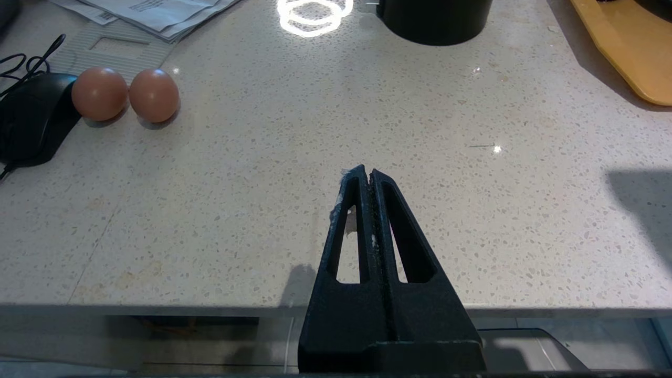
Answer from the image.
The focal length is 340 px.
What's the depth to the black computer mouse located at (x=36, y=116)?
About 32.9 centimeters from the camera.

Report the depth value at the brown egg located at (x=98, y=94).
33.3 centimeters.

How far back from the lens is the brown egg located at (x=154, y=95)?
Roughly 33.1 centimeters.

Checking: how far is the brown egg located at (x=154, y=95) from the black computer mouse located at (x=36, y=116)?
My estimate is 11.8 centimeters.

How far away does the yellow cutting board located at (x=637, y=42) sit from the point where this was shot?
That's 41.3 centimeters.

